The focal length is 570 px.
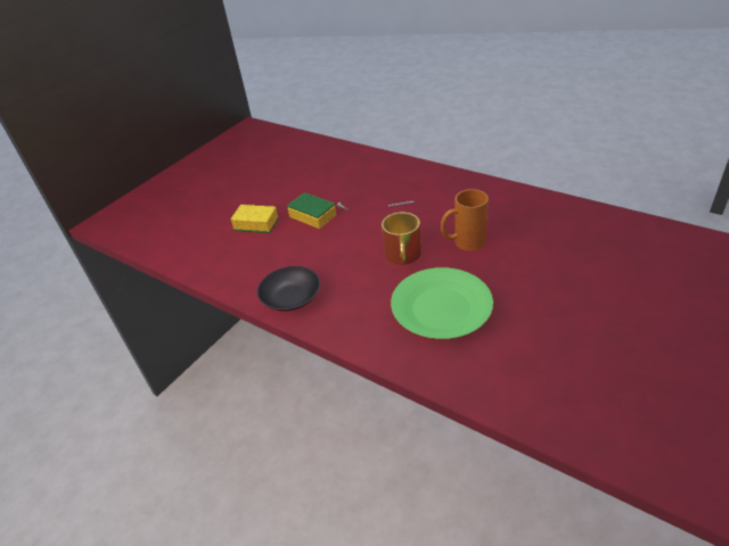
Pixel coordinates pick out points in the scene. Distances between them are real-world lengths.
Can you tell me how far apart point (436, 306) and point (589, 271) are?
323mm

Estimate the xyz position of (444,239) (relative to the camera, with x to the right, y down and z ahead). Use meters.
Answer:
(0.180, -0.075, 1.285)

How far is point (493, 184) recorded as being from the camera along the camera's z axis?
1428 mm

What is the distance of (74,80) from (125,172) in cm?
27.0

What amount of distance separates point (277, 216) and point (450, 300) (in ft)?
1.660

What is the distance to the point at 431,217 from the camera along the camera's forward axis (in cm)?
135.2

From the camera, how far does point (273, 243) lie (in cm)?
133.7

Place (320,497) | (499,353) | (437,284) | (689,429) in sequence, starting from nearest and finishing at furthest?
(689,429)
(499,353)
(437,284)
(320,497)

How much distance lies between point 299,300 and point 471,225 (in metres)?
0.391

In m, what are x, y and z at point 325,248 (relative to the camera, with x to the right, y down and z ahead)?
(-0.089, -0.056, 1.305)

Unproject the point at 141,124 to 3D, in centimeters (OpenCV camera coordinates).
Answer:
(-60.1, -40.1, 154.8)

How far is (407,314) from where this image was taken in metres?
1.108

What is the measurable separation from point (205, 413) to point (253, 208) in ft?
2.615

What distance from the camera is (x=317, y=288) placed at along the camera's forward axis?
1174 millimetres

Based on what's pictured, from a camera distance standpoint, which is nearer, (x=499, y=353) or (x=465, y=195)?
(x=499, y=353)

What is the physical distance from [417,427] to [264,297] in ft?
2.551

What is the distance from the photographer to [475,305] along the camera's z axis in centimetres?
111.0

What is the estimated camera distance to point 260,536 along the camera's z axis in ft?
5.003

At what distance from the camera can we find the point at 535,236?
1.262 metres

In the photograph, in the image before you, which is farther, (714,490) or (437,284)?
(437,284)

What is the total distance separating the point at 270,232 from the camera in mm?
1370

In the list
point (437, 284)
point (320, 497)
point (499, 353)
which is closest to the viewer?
point (499, 353)
